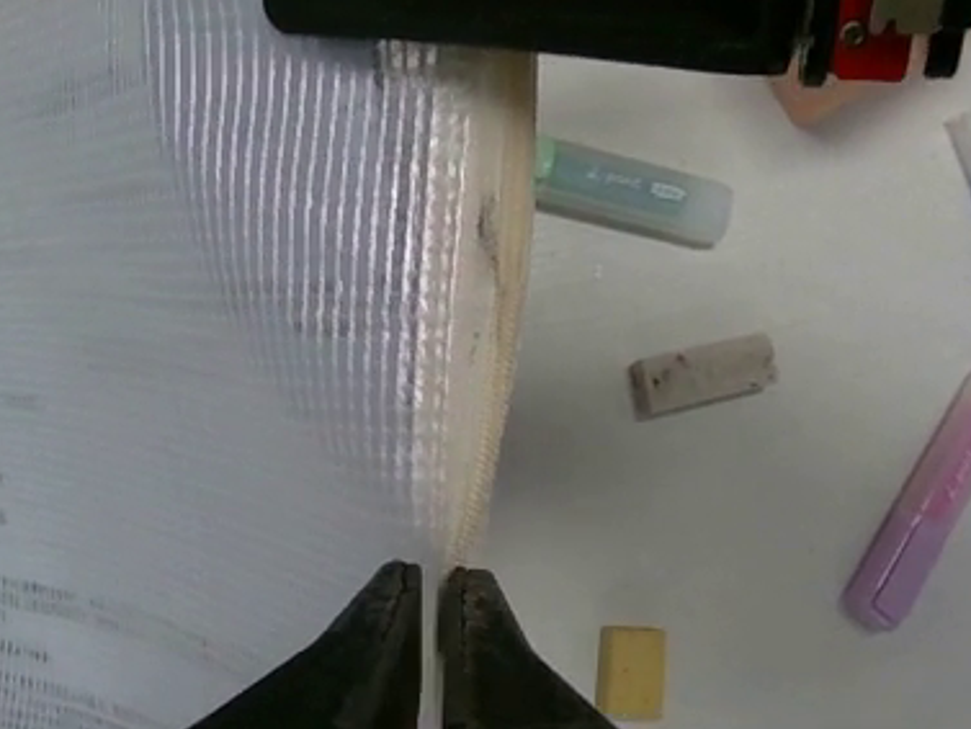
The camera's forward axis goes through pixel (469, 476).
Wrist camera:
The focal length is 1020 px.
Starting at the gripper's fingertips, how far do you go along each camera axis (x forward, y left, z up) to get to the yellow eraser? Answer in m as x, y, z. [0.219, -0.064, -0.048]
